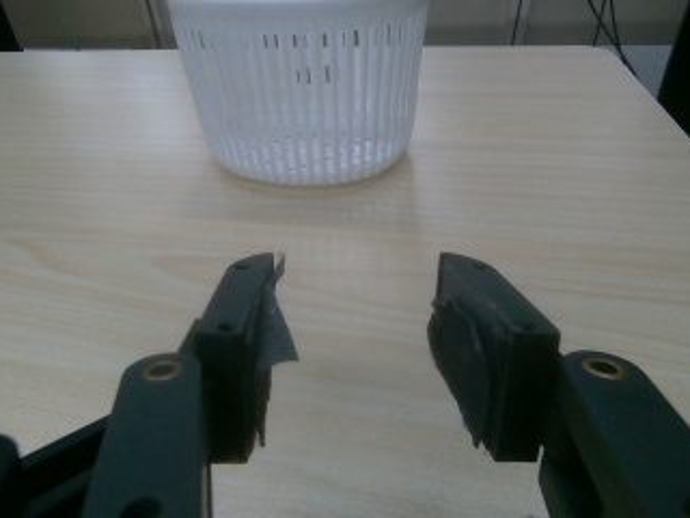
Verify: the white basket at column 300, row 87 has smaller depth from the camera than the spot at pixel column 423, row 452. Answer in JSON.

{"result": false}

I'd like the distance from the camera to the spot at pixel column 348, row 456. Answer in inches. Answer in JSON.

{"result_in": 6.8}

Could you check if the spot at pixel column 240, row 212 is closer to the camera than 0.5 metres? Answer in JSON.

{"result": true}

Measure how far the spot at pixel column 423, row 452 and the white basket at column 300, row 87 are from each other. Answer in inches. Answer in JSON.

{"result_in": 8.0}

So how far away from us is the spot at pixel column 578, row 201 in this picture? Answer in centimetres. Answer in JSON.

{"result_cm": 28.8}

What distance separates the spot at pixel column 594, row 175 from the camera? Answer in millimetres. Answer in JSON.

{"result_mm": 310}

